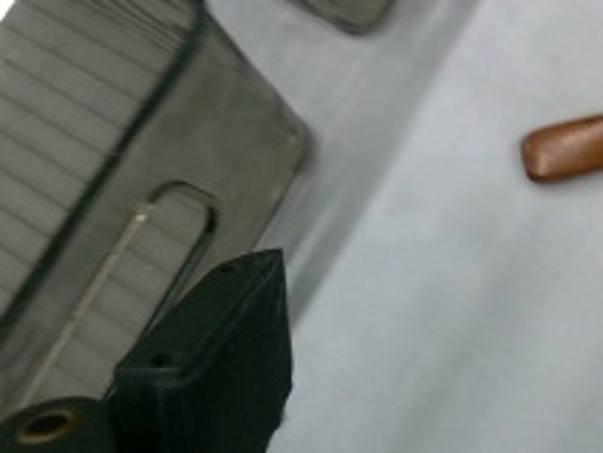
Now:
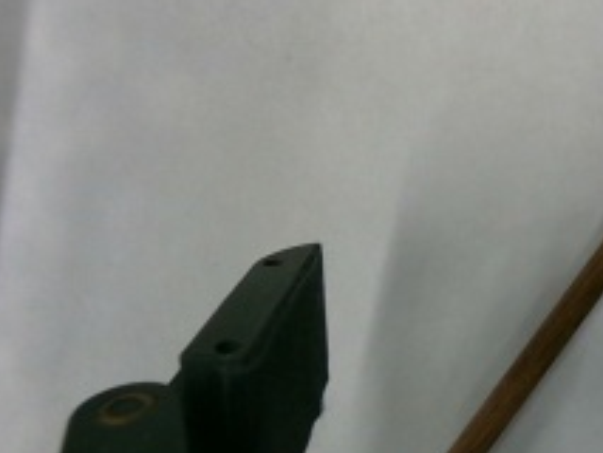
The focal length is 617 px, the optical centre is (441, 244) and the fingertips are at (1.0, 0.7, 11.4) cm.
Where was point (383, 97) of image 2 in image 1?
out of view
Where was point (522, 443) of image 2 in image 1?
out of view
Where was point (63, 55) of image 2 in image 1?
[391, 223]
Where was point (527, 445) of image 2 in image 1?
out of view
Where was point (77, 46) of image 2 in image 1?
[404, 221]
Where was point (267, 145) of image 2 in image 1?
[522, 332]
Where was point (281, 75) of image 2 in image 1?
[548, 286]
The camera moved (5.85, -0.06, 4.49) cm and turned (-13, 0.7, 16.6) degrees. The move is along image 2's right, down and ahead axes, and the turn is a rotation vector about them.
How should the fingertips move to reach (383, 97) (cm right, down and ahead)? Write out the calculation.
Same point in image 1: out of view, so can't triangulate
Depth by eye ~ 12.7 cm
Right of the camera = (x - centre x) * depth / focal length = (383 - 441) * 12.7 / 617 = -1.2 cm
Down from the camera = (y - centre y) * depth / focal length = (97 - 244) * 12.7 / 617 = -3.0 cm
Offset = (right, down, depth) - fingertips = (-1.2, -3.0, 12.7) - (1.0, 0.7, 11.4) = (-2.2, -3.7, 1.3) cm
Between the fingers? no
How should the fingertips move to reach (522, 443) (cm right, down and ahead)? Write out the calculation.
Same point in image 1: out of view, so can't triangulate
Depth by eye ~ 13.2 cm
Right of the camera = (x - centre x) * depth / focal length = (522 - 441) * 13.2 / 617 = 1.7 cm
Down from the camera = (y - centre y) * depth / focal length = (443 - 244) * 13.2 / 617 = 4.3 cm
Offset = (right, down, depth) - fingertips = (1.7, 4.3, 13.2) - (1.0, 0.7, 11.4) = (0.7, 3.6, 1.8) cm
Between the fingers? no
